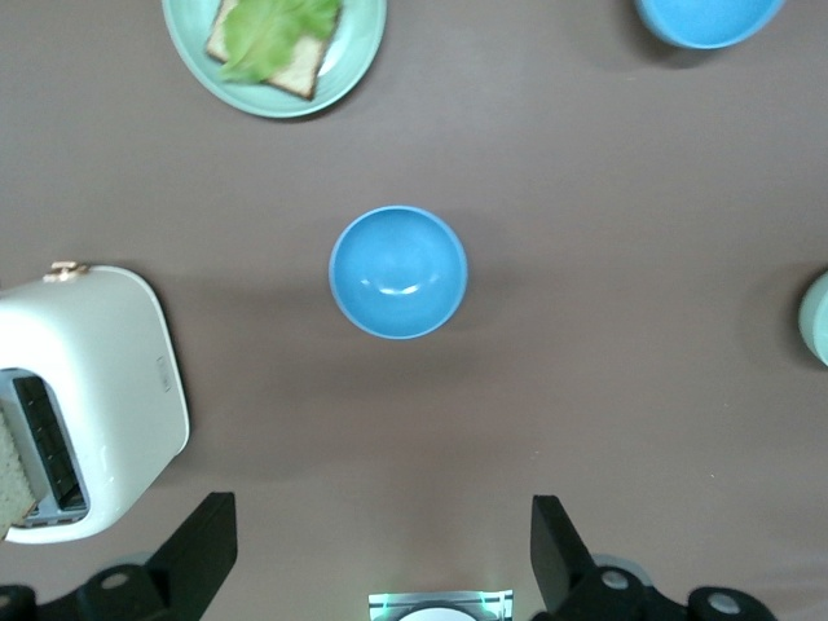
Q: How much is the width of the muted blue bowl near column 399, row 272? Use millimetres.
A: 136 mm.
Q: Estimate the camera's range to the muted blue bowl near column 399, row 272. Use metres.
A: 0.535 m.
